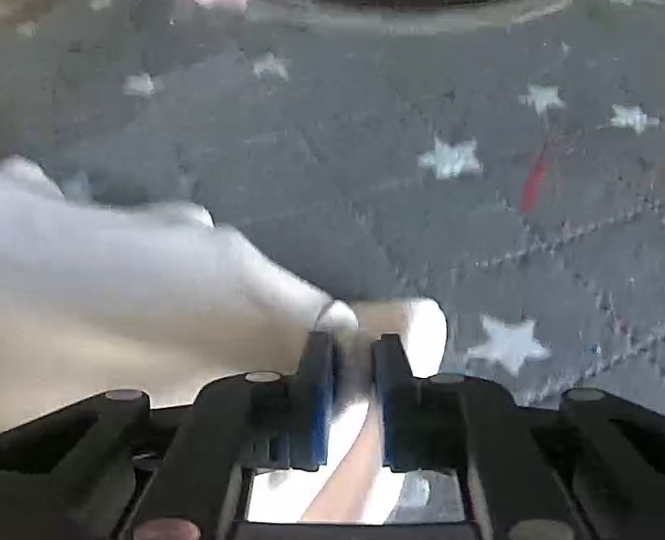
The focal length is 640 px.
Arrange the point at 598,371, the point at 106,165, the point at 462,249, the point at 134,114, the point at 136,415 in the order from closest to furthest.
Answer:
1. the point at 136,415
2. the point at 598,371
3. the point at 462,249
4. the point at 106,165
5. the point at 134,114

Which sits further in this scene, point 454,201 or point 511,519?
point 454,201

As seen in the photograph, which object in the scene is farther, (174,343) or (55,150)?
(55,150)

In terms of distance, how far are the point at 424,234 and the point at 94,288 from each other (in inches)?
4.64

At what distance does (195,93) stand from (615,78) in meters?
0.225

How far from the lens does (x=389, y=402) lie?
0.099 meters

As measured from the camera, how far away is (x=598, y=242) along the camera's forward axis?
0.225 meters

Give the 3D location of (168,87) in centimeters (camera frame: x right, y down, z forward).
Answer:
(-8.6, -9.3, 31.5)

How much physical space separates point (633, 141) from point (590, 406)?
0.739 ft

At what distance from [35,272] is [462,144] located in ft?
0.597

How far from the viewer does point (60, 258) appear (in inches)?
7.24

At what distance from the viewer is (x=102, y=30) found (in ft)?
1.237

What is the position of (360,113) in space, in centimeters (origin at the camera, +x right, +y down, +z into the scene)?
(1.3, -7.2, 29.0)

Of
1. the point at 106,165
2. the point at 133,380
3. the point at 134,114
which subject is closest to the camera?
the point at 133,380

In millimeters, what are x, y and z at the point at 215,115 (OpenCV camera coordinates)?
(-56, -73, 294)

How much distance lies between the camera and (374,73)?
1.048 ft

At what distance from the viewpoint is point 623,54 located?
1.097 feet

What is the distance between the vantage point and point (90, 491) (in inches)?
2.60

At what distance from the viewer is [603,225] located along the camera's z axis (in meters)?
0.232

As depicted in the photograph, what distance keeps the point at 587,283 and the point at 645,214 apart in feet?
0.165

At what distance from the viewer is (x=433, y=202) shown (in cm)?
24.4

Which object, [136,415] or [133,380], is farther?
[133,380]

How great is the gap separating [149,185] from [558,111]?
7.58 inches
